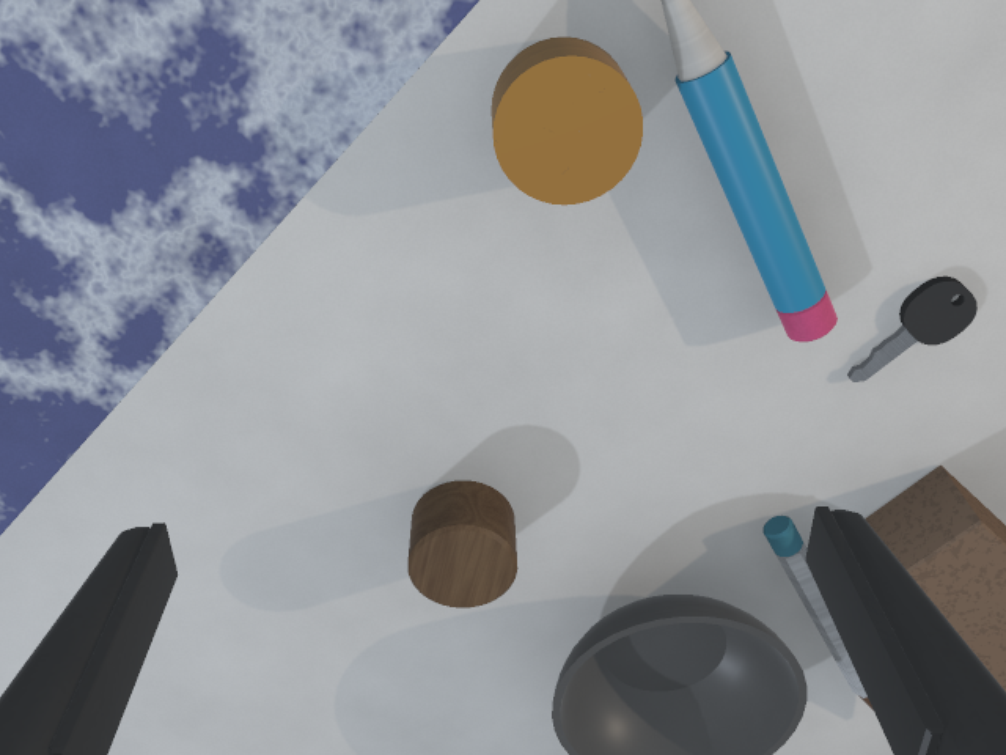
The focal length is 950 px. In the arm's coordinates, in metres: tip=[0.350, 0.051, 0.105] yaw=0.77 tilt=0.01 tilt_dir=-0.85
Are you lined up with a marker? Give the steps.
Marker: at (747, 173)
Where the gripper would land: (480, 155)
Gap right in the image ~ 0.071 m
Gap up in the image ~ -0.002 m
Image right, in the arm's axes = (cos(yaw), sin(yaw)) = (cos(0.77), sin(0.77)) = (0.718, 0.696)
Image up, in the arm's axes = (-sin(yaw), cos(yaw)) = (-0.696, 0.718)
Move = gap right * image right + gap up * image up = 0.071 * (0.718, 0.696) + (-0.002) * (-0.696, 0.718) = (0.052, 0.048) m
New position = tip + move = (0.350, 0.051) + (0.052, 0.048) = (0.402, 0.099) m
Distance to move = sqrt(0.052**2 + 0.048**2) = 0.071 m
Lined up (within 0.02 m)? 0.071 >= 0.02, so no
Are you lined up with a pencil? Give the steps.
Pencil: at (805, 589)
Where the gripper would land: (480, 155)
Gap right in the image ~ 0.112 m
Gap up in the image ~ -0.159 m
Image right, in the arm's axes = (cos(yaw), sin(yaw)) = (cos(0.77), sin(0.77)) = (0.718, 0.696)
Image up, in the arm's axes = (-sin(yaw), cos(yaw)) = (-0.696, 0.718)
Move = gap right * image right + gap up * image up = 0.112 * (0.718, 0.696) + (-0.159) * (-0.696, 0.718) = (0.191, -0.036) m
New position = tip + move = (0.350, 0.051) + (0.191, -0.036) = (0.541, 0.015) m
Distance to move = sqrt(0.191**2 + (-0.036)**2) = 0.194 m
Lined up (within 0.02 m)? 0.194 >= 0.02, so no
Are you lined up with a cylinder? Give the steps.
Cylinder: at (565, 121)
Where the gripper would land: (480, 155)
Gap right in the image ~ 0.022 m
Gap up in the image ~ 0.015 m
Image right, in the arm's axes = (cos(yaw), sin(yaw)) = (cos(0.77), sin(0.77)) = (0.718, 0.696)
Image up, in the arm's axes = (-sin(yaw), cos(yaw)) = (-0.696, 0.718)
Move = gap right * image right + gap up * image up = 0.022 * (0.718, 0.696) + 0.015 * (-0.696, 0.718) = (0.005, 0.026) m
New position = tip + move = (0.350, 0.051) + (0.005, 0.026) = (0.355, 0.077) m
Distance to move = sqrt(0.005**2 + 0.026**2) = 0.026 m
Lined up (within 0.02 m)? 0.026 >= 0.02, so no
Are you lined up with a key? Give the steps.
Key: at (923, 323)
Where the gripper would land: (480, 155)
Gap right in the image ~ 0.135 m
Gap up in the image ~ -0.056 m
Image right, in the arm's axes = (cos(yaw), sin(yaw)) = (cos(0.77), sin(0.77)) = (0.718, 0.696)
Image up, in the arm's axes = (-sin(yaw), cos(yaw)) = (-0.696, 0.718)
Move = gap right * image right + gap up * image up = 0.135 * (0.718, 0.696) + (-0.056) * (-0.696, 0.718) = (0.136, 0.054) m
New position = tip + move = (0.350, 0.051) + (0.136, 0.054) = (0.486, 0.105) m
Distance to move = sqrt(0.136**2 + 0.054**2) = 0.146 m
Lined up (within 0.02 m)? 0.146 >= 0.02, so no
